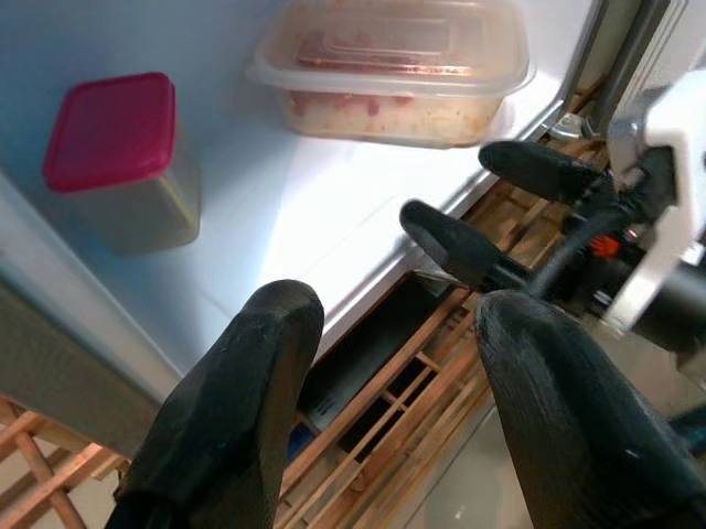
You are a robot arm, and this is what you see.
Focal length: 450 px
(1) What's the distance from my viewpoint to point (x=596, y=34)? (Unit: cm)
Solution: It's 33.1 cm away.
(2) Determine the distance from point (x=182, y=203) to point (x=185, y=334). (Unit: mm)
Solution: Approximately 80 mm.
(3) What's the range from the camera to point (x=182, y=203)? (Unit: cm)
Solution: Roughly 27.3 cm from the viewpoint.
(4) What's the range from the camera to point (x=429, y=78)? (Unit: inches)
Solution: Roughly 12.6 in.
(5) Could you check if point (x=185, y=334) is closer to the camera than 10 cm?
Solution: No
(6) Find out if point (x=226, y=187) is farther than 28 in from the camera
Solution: No
